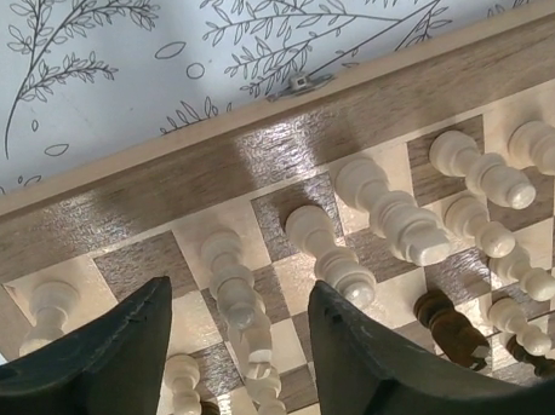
1. Verify: width of the pale chessmen seen at column 453, row 155 > 2.9 centimetres? Return a boolean.
false
2. Camera-to-pale chessmen seen at column 453, row 155 range, in cm? Leave out the unit.
16.7
